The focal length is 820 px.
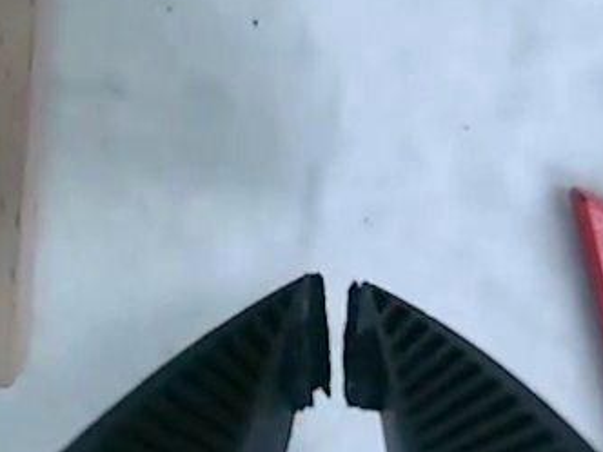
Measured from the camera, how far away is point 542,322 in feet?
0.490

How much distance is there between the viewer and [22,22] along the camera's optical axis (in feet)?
0.437

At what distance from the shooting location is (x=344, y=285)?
0.150 meters

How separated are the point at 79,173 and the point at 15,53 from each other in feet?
0.076

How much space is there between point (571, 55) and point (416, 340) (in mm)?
57

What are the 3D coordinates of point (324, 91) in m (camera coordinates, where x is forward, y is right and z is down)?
(0.139, 0.004, -0.023)

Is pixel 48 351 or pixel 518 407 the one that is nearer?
pixel 518 407

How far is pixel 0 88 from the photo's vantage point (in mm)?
137

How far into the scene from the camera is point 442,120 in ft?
0.454

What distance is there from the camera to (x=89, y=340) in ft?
0.520

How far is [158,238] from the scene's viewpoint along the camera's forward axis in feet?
0.493

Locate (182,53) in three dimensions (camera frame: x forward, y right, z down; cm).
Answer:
(13.9, -2.0, -2.9)

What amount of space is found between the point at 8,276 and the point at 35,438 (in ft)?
0.120

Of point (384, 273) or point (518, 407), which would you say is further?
point (384, 273)

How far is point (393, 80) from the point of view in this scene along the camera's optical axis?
0.137 metres

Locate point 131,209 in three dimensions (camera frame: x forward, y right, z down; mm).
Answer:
(149, -30, -3)

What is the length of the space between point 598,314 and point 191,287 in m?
0.075

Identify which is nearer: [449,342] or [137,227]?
[449,342]

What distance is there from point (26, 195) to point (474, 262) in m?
0.079

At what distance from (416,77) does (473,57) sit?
0.010 metres

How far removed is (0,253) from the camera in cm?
14.7
